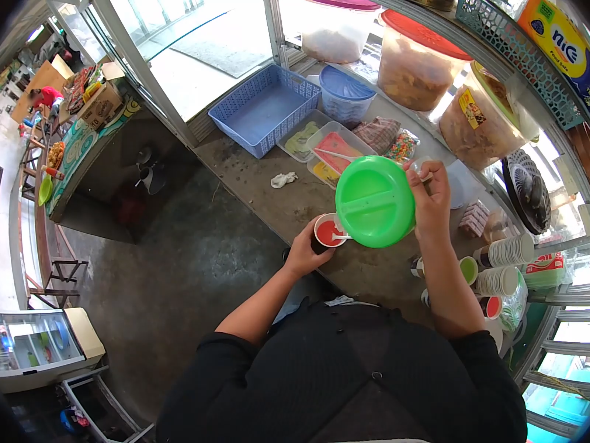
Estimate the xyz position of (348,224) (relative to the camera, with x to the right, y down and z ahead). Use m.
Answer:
(0.096, 0.005, 0.399)

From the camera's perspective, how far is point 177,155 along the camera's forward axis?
1782mm

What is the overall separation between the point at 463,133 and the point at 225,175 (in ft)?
2.078

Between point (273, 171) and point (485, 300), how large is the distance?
0.766 metres

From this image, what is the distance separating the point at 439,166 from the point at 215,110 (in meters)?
0.619

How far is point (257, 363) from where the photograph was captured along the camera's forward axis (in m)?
0.310

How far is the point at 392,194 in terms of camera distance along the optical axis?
1.073 feet

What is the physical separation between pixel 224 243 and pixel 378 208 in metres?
1.382

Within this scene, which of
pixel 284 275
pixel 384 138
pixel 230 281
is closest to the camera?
pixel 284 275

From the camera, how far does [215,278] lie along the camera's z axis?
1522mm

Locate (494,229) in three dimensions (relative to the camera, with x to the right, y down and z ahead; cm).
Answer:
(67.0, 3.1, 54.4)

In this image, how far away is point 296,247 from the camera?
51.9 centimetres

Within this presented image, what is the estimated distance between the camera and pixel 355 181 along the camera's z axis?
37.8 centimetres

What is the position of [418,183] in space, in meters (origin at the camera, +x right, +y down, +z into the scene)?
(0.178, -0.055, 0.291)

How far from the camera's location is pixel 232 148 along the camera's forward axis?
2.153ft

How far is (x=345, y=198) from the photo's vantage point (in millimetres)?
398

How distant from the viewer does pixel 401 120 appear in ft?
2.252

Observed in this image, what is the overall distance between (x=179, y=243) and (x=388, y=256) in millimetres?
1589

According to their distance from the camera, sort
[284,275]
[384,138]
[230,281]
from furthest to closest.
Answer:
[230,281] > [384,138] > [284,275]

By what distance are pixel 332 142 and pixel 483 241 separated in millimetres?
611

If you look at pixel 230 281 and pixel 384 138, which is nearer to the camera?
pixel 384 138

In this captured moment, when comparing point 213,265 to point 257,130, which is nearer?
point 257,130

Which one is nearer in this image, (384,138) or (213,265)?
(384,138)
